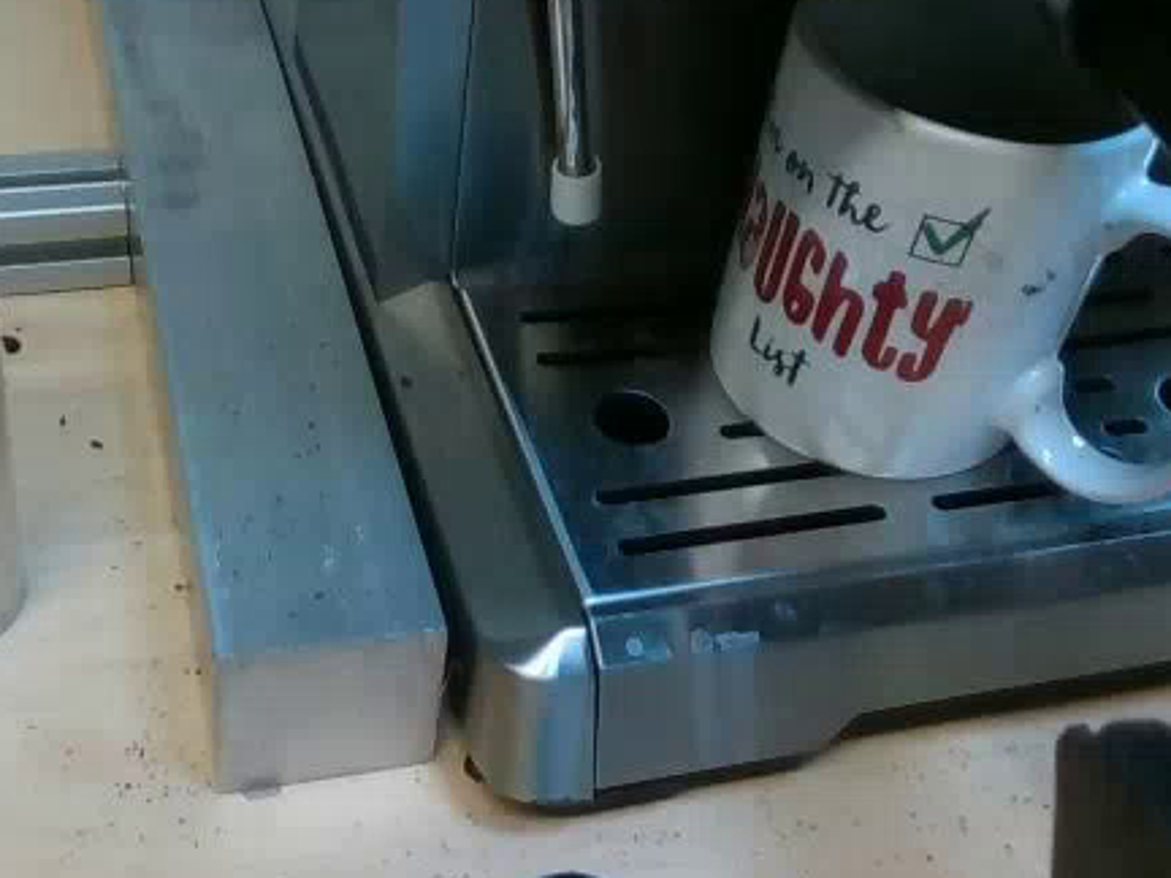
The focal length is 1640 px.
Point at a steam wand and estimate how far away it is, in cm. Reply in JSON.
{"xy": [567, 52], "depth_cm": 38.0}
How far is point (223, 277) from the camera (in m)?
0.42
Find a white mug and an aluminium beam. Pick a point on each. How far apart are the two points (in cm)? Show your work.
White mug: pixel (912, 266), depth ≈ 34.4 cm
Aluminium beam: pixel (234, 350), depth ≈ 39.9 cm
Difference across the image ≈ 15.0 cm
Depth difference = 39.9 − 34.4 = 5.5 cm
Straight-line distance = √(difference across the image² + depth difference²) = √(15.0² + 5.5²) = 16.0 cm
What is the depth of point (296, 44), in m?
0.49
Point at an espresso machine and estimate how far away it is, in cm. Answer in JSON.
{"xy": [397, 28], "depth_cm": 38.1}
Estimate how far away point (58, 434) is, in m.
0.45
